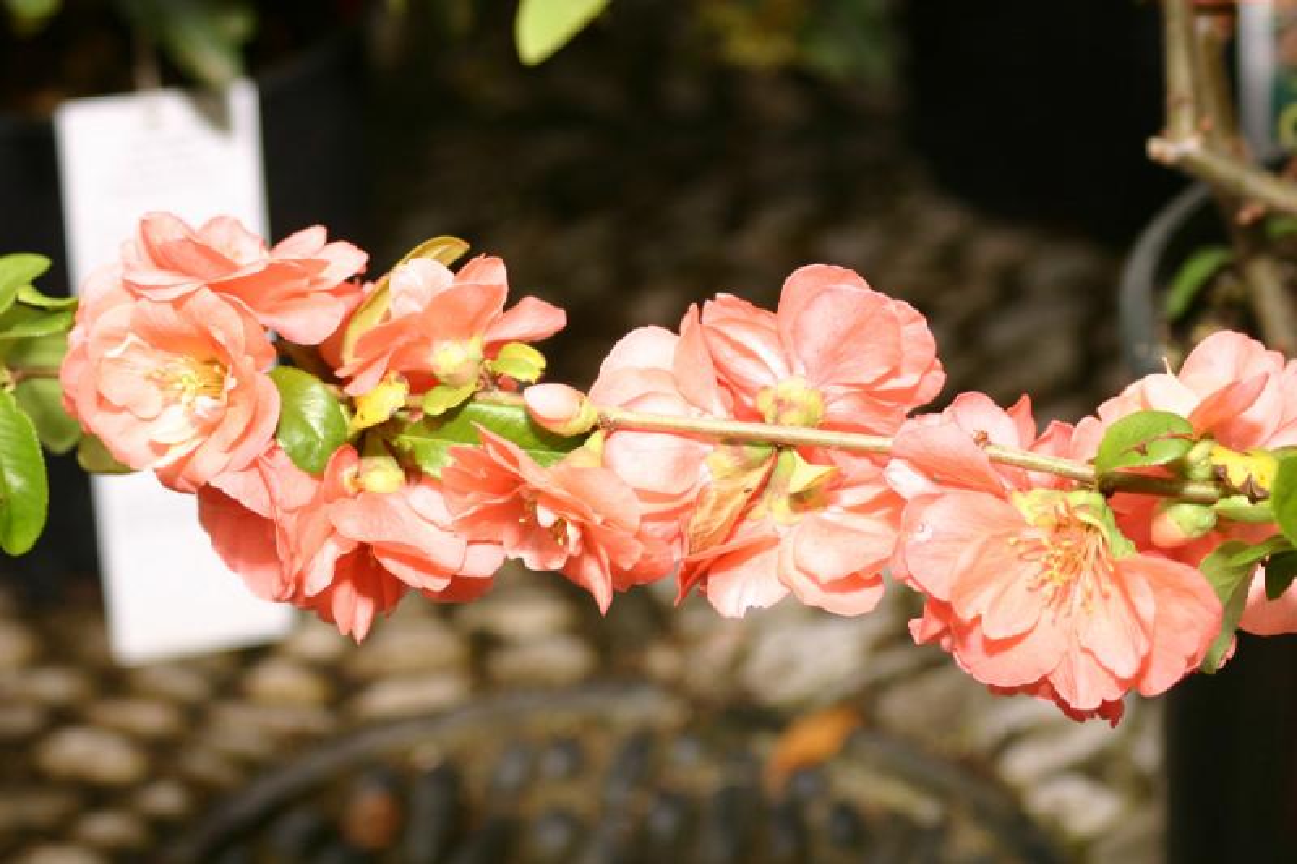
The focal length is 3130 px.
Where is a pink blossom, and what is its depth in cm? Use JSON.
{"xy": [1038, 569], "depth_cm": 40.3}
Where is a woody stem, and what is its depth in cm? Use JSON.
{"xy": [884, 449], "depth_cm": 41.2}
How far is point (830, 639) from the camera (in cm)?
87.9
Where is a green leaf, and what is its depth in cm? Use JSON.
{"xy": [464, 433], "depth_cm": 42.8}
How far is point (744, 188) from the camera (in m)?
1.152
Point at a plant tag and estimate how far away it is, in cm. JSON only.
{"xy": [99, 218], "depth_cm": 81.0}
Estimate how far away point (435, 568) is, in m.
0.422
